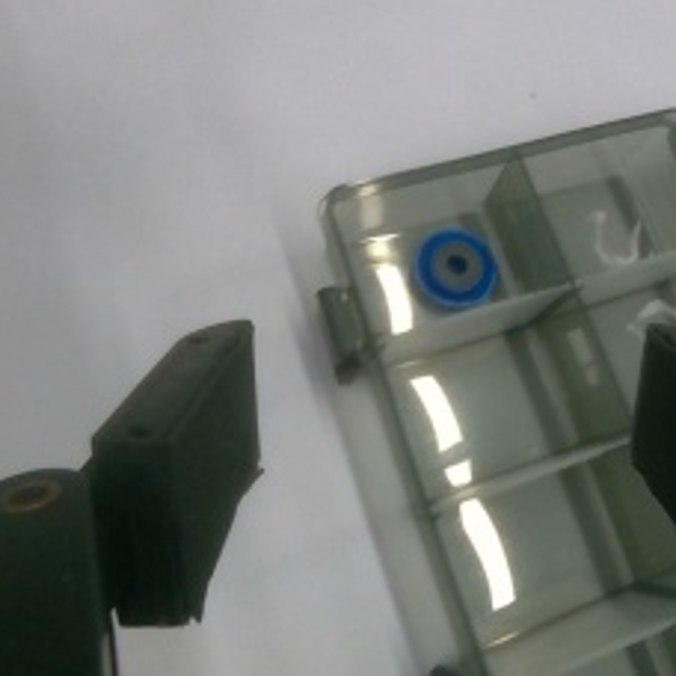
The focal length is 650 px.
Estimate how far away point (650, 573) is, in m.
0.201
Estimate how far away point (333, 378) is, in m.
0.218
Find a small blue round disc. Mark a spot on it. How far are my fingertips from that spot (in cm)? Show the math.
Where the fingertips would meet: pixel (437, 369), depth ≈ 11.2 cm
Small blue round disc: pixel (455, 268), depth ≈ 22.9 cm
Forward = object depth - fingertip depth = 22.9 - 11.2 = 11.7 cm
Right of the fingertips ≈ 1.6 cm
Down from the fingertips ≈ -2.7 cm
Total distance = √(forward² + right² + down²) = √(11.7² + 1.6² + (-2.7)²) = 12.1 cm
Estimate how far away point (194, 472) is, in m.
0.074
